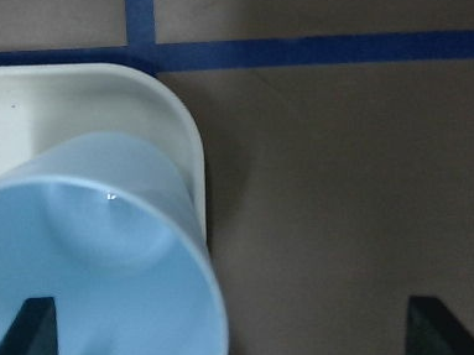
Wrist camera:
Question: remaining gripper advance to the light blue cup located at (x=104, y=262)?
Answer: 2.0 in

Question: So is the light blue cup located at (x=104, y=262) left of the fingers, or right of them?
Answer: Left

